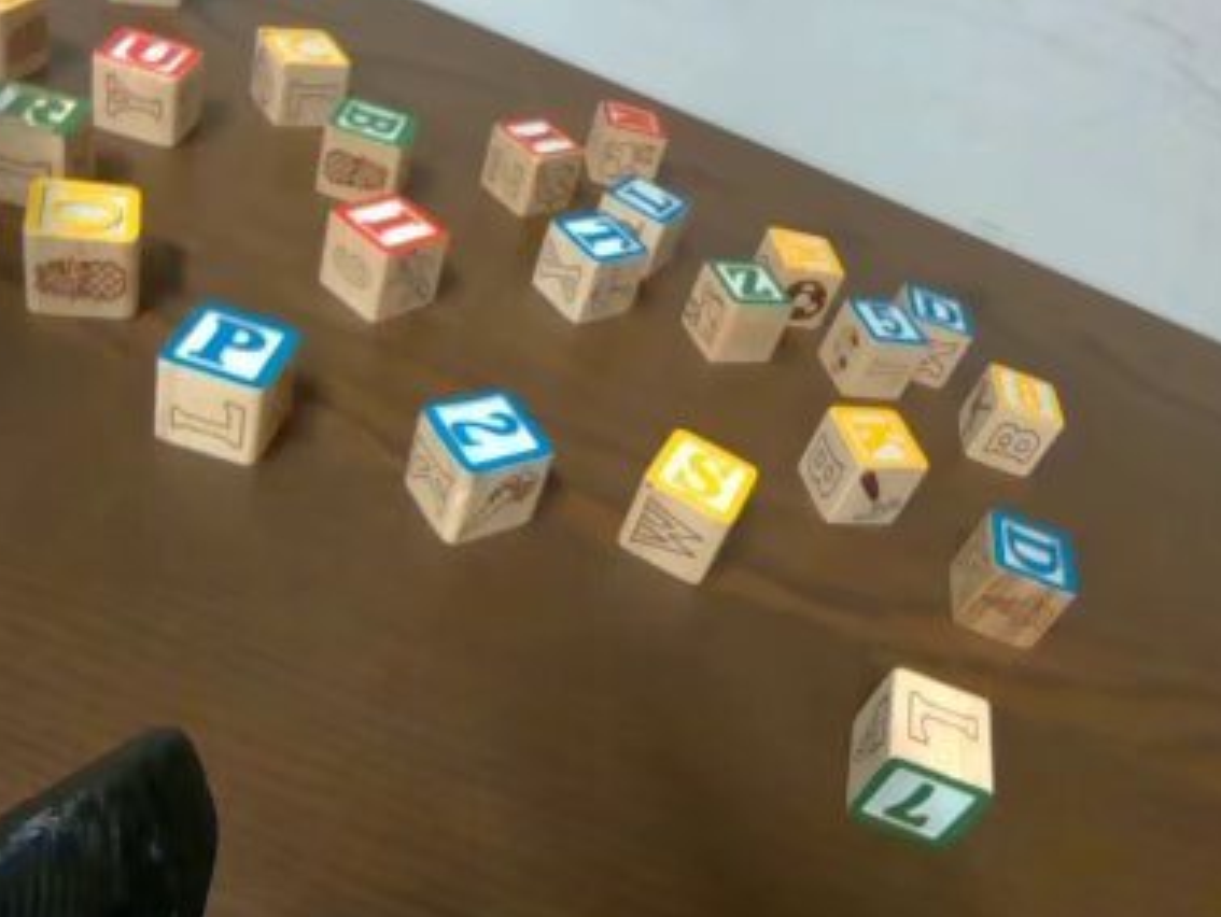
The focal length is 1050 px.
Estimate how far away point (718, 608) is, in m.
0.328
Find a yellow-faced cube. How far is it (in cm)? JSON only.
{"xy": [699, 482], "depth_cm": 31.9}
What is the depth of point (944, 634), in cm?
35.6
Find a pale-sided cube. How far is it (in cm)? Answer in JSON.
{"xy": [482, 443], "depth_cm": 29.9}
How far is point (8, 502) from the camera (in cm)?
26.8
